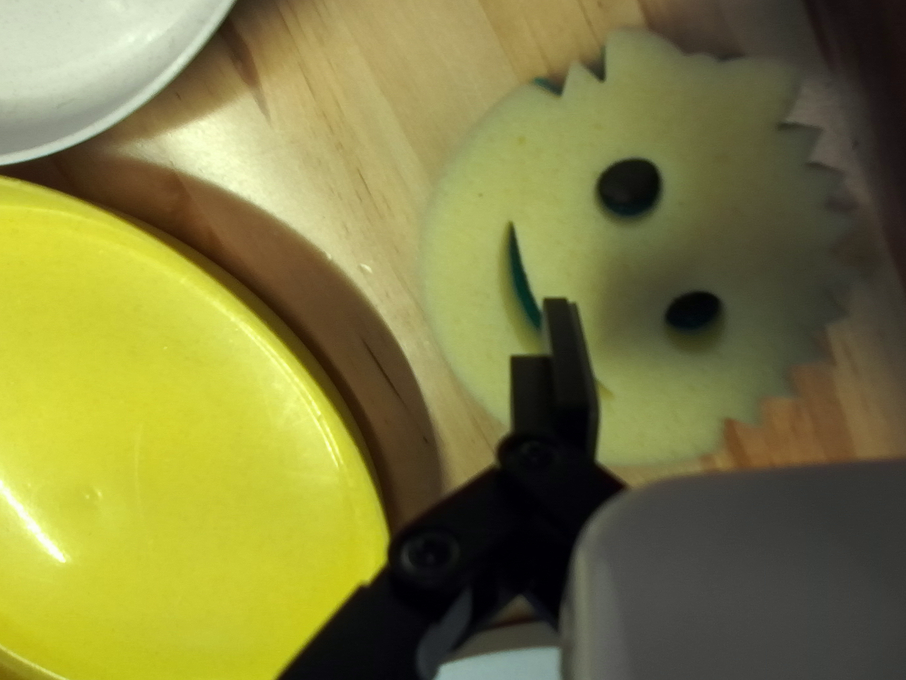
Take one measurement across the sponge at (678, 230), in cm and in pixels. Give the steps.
True size ≈ 10.9 cm
Opposite edges: (451, 366), (812, 151)
Size in pixels = √((812 - 451)² + (366 - 151)²) = 420 px
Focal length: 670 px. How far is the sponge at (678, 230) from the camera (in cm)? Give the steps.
Distance from the camera = focal length · true size / size in pixels = 670 · 10.9 / 420 = 17.4 cm
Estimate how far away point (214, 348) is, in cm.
21.7
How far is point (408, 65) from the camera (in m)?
0.180
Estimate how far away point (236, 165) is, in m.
0.197
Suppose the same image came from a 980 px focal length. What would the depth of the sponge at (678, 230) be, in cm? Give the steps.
Distance from the camera = focal length · true size / size in pixels = 980 · 10.9 / 420 = 25.4 cm
